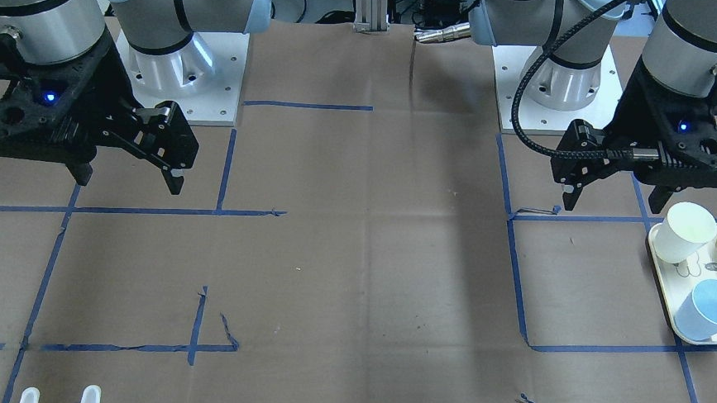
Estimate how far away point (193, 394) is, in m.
0.81
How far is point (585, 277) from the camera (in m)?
0.94
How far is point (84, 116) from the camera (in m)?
0.46
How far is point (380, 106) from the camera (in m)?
1.10
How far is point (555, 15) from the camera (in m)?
0.94
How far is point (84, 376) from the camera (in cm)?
81.4
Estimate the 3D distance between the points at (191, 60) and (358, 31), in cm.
33.8
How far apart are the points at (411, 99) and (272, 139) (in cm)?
27.6
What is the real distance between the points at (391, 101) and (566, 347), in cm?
56.8
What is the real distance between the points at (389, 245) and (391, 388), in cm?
24.0
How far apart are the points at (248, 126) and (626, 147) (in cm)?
73.9
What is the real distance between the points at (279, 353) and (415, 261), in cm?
25.8
